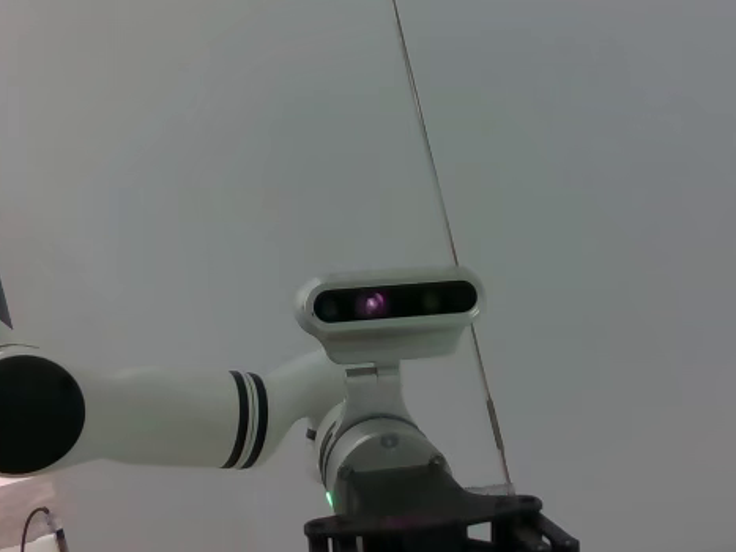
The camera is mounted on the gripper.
<question>Along the viewing direction, how far away is the point at [547, 369]?</question>
<answer>Estimated at 830 millimetres.</answer>
<question>I need to know if the point at [605, 491] is closer than 400 millimetres to the camera. (Y/N)</question>
<answer>N</answer>
<question>The point at [106, 73]: more than 1000 millimetres from the lens or not? (Y/N)</question>
<answer>N</answer>
<question>distance camera the point at [213, 216]</question>
<answer>Looks like 814 millimetres.</answer>
<question>Let me know the depth of the point at [117, 155].</question>
<answer>It's roughly 813 millimetres from the lens.</answer>
<question>Now find how far the point at [605, 491] is from the point at [106, 73].</question>
<answer>Looks like 559 millimetres.</answer>
<question>camera to the point at [549, 104] distance pls</question>
<answer>Maybe 826 millimetres.</answer>
